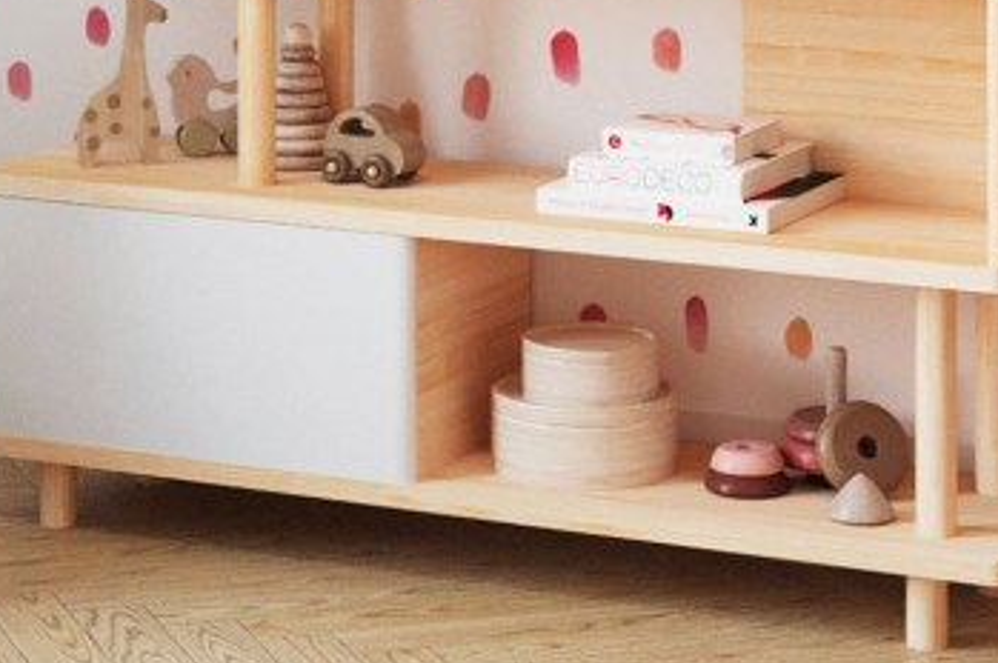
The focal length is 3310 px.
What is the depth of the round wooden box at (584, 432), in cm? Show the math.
Edges: (490, 438), (678, 439)
True size: about 21.5 cm
Size in the image = sqrt((678 - 490)^2 + (439 - 438)^2) = 188 px
Depth = focal length * true size / size in the image = 3310 * 21.5 / 188 = 378.5 cm
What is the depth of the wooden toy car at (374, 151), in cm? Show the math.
Edges: (322, 148), (426, 148)
True size: about 12.4 cm
Size in the image = 426 - 322 = 104 px
Depth = focal length * true size / size in the image = 3310 * 12.4 / 104 = 394.7 cm
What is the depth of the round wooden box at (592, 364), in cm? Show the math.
Edges: (520, 364), (662, 364)
True size: about 16.4 cm
Size in the image = 662 - 520 = 142 px
Depth = focal length * true size / size in the image = 3310 * 16.4 / 142 = 382.3 cm
